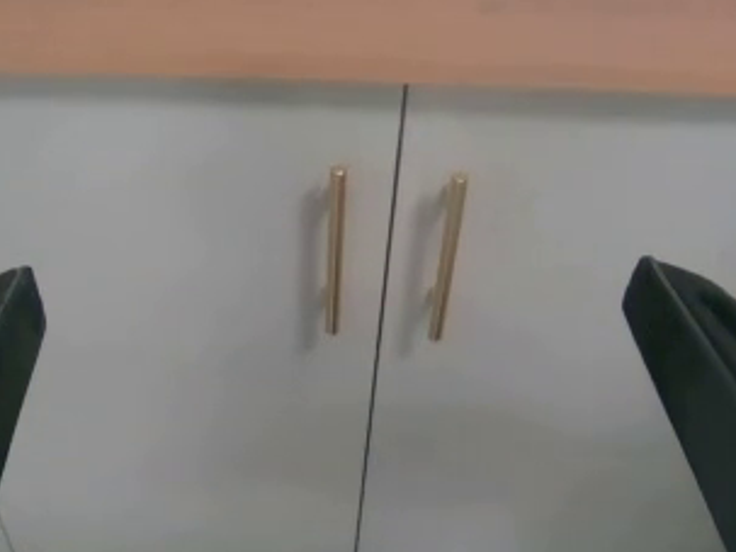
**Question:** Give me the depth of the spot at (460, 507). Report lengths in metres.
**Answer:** about 0.802 metres

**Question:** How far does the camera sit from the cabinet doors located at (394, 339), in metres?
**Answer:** about 0.655 metres

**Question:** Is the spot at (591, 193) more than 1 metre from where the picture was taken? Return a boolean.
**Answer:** false

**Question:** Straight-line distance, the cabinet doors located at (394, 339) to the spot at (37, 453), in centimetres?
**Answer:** about 38.9 centimetres

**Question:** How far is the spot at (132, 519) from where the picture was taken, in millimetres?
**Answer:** about 826 millimetres

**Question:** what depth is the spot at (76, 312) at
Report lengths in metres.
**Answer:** about 0.638 metres

